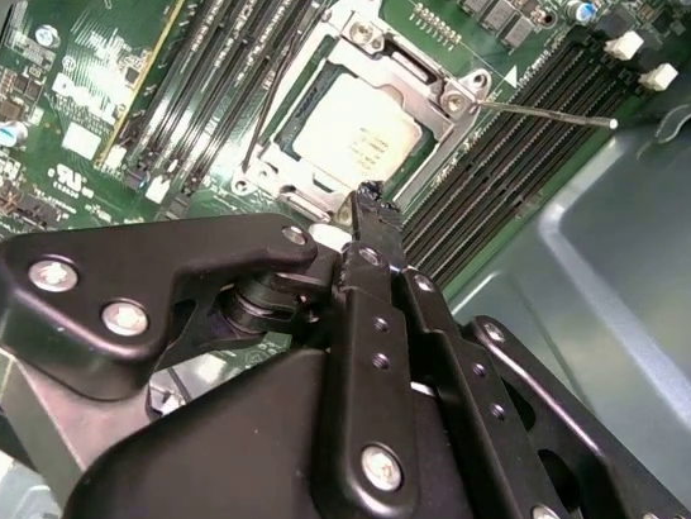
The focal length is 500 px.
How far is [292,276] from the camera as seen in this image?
110 mm

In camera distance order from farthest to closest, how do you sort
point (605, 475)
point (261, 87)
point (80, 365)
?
point (261, 87) → point (605, 475) → point (80, 365)

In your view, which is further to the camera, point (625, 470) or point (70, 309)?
point (625, 470)

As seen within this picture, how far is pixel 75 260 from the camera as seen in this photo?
73 mm

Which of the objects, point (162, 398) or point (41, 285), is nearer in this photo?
point (41, 285)

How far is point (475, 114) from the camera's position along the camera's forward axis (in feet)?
0.679

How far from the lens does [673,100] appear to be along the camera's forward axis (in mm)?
200

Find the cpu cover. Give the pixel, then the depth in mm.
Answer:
[420, 70], 195 mm

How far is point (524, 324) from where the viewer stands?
0.208 m

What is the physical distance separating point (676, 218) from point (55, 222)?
0.252 metres

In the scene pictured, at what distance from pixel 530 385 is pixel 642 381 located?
0.069 metres

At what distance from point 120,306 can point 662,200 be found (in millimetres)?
190

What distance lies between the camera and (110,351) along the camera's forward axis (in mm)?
64

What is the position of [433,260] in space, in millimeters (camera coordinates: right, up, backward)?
(42, 0, -243)

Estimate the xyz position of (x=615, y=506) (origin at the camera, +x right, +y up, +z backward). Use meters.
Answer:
(0.045, -0.041, -0.085)

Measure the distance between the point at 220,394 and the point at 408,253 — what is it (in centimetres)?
17.6

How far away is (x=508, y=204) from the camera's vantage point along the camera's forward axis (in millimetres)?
229

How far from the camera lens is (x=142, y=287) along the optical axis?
7.6 centimetres
